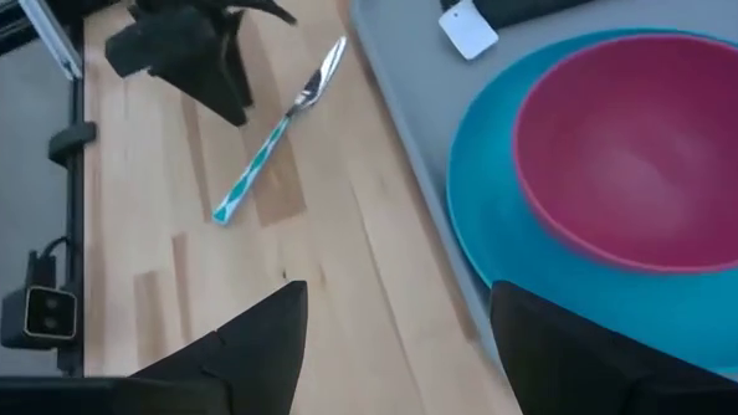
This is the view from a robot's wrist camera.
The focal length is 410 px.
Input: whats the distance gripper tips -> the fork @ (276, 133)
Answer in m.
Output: The fingertips are 0.313 meters from the fork @ (276, 133).
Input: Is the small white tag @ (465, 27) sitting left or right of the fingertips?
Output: Right, judging by the image.
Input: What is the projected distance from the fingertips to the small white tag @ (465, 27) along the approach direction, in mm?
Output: 315 millimeters or so.
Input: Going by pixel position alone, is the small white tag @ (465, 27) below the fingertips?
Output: No.
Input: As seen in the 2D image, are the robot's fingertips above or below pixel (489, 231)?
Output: The robot's fingertips appear below pixel (489, 231) in the 2D image.
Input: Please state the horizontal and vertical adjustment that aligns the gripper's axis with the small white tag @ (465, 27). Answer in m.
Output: The alignment correction needed for the small white tag @ (465, 27) in the gripper's frame is 0.084 meters to the right and 0.098 meters up.
